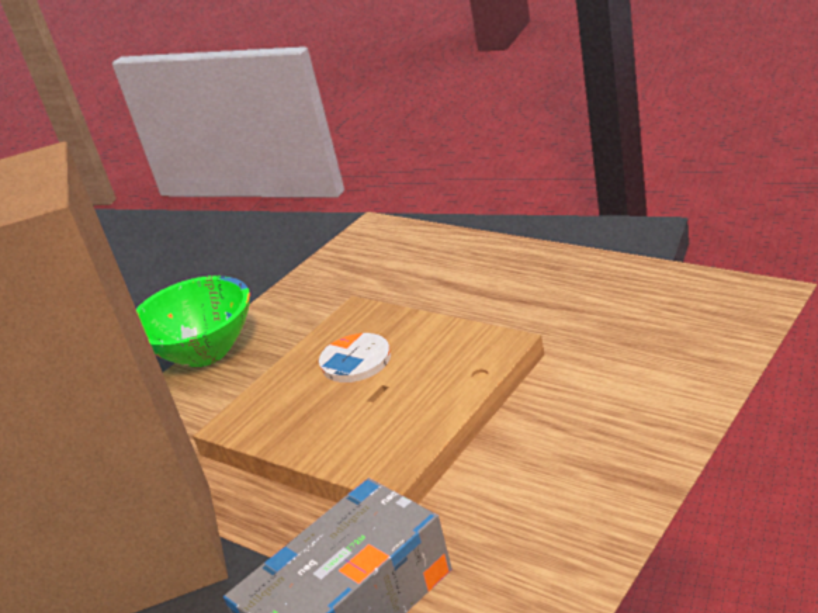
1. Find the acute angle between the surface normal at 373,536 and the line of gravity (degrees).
0°
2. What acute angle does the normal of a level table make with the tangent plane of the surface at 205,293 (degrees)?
25°
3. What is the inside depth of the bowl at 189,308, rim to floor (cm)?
4 centimeters
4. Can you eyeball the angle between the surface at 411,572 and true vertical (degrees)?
0°
